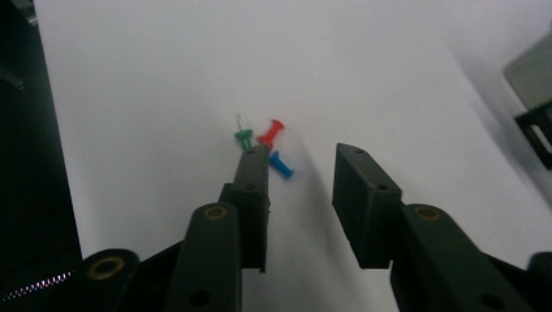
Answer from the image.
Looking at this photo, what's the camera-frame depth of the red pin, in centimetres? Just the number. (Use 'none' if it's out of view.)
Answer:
13.7
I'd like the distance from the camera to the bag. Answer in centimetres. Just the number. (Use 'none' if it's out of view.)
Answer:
none
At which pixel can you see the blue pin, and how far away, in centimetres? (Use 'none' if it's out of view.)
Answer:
x=283, y=164, 13.0 cm
